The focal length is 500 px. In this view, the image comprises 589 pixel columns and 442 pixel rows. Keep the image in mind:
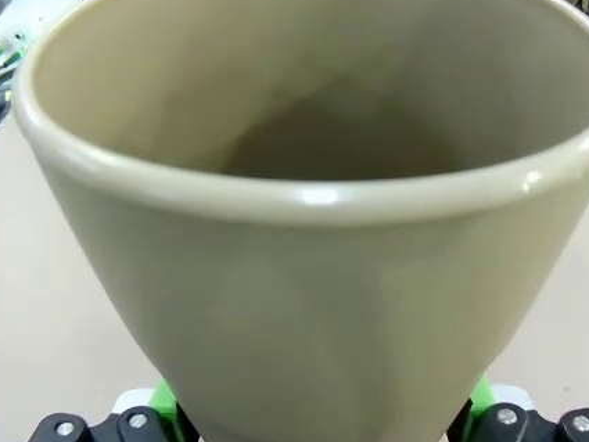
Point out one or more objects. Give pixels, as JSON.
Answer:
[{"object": "cup", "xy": [330, 194]}]

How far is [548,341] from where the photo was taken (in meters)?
0.213

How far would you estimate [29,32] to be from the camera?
669 mm

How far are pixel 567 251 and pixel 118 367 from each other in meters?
0.241

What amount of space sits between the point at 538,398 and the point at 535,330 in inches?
1.47

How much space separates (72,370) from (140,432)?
131 mm

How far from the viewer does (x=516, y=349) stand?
211 millimetres

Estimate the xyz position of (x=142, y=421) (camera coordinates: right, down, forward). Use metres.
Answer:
(-0.033, 0.043, 0.099)

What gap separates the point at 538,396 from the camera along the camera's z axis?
19.2 centimetres

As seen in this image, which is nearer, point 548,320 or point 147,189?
point 147,189

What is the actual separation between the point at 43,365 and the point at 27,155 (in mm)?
179

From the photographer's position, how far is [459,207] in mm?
47

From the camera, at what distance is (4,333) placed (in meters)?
0.216

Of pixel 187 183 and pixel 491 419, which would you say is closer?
pixel 187 183

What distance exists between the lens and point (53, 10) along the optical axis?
0.674m

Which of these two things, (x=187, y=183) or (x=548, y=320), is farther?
(x=548, y=320)

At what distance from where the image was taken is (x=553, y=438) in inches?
3.51

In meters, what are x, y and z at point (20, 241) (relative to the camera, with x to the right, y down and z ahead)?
(-0.159, 0.014, 0.261)
